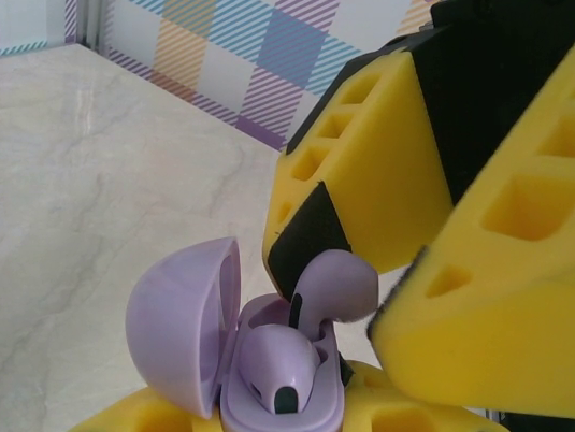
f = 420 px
Between the spot at 431,181 and the spot at 342,294, which is further from where the shot was taken? Answer: the spot at 431,181
Between the spot at 284,417 and the spot at 190,129, which is further from where the shot was taken? Answer: the spot at 190,129
Between the spot at 560,27 and the spot at 53,192, which is further from where the shot was taken? Answer: the spot at 53,192
Can you estimate how far the spot at 431,181 is from the spot at 284,417? I need it in centimeters. Round it. Answer: 8 cm
The spot at 381,214 — depth? I need it in centimeters. Round it. Answer: 11 cm
